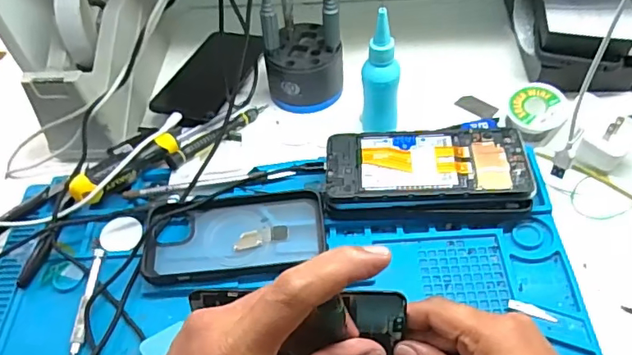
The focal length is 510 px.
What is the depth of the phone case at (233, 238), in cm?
43.0
